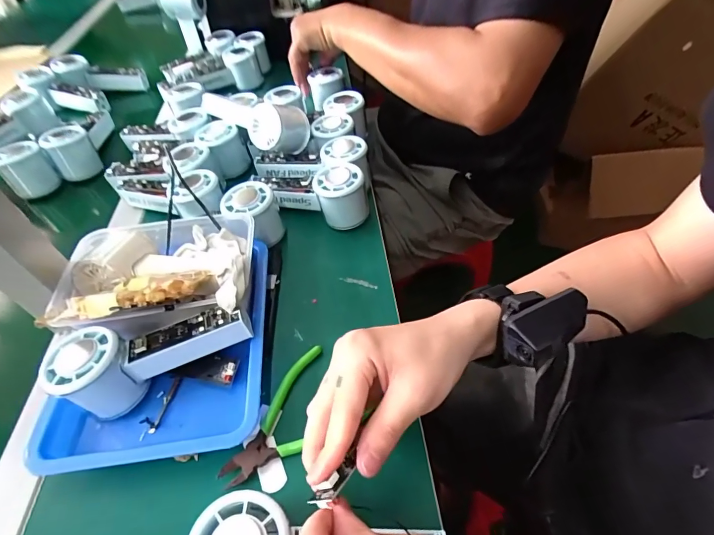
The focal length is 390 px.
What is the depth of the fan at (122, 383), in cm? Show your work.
Endpoints: (38, 370), (251, 337)
Physical size ≈ 18.4 cm
Size in pixels = √((251 − 38)² + (370 − 337)²) = 216 px
Depth = focal length × physical size / size in pixels = 390 × 18.4 / 216 = 33.2 cm
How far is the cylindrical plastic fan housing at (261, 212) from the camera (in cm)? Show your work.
Endpoints: (226, 191), (284, 234)
Physical size ≈ 8.1 cm
Size in pixels = √((284 − 226)² + (234 − 191)²) = 72 px
Depth = focal length × physical size / size in pixels = 390 × 8.1 / 72 = 43.9 cm
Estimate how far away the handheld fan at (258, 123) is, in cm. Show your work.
Endpoints: (202, 107), (309, 124)
Physical size ≈ 14.4 cm
Size in pixels = √((309 − 202)² + (124 − 107)²) = 108 px
Depth = focal length × physical size / size in pixels = 390 × 14.4 / 108 = 52.0 cm
